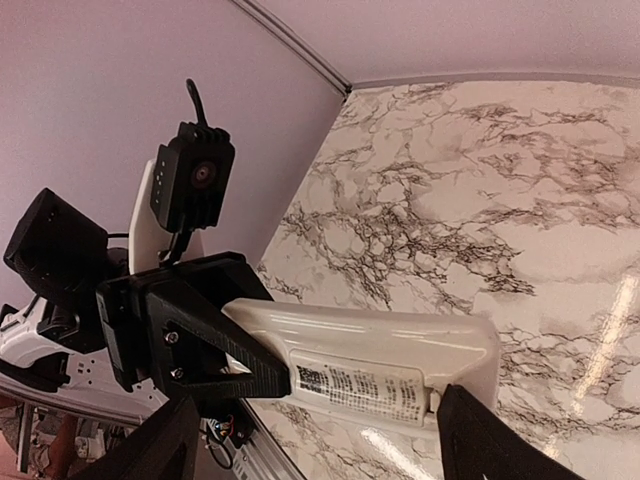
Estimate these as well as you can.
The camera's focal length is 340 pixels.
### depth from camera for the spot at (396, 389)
The camera is 10.5 centimeters from the spot at (396, 389).

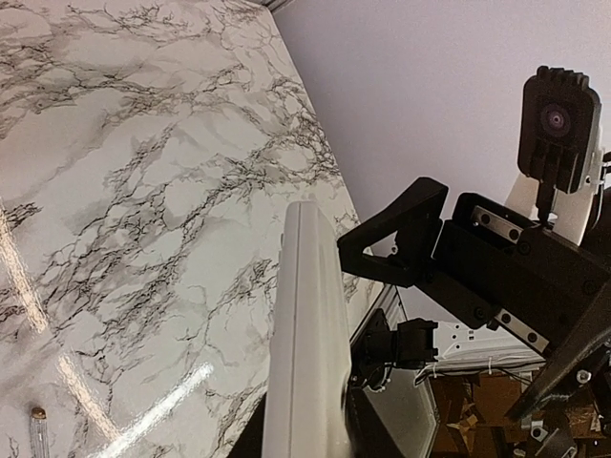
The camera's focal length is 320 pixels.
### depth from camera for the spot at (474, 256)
The camera is 16.8 centimeters from the spot at (474, 256).

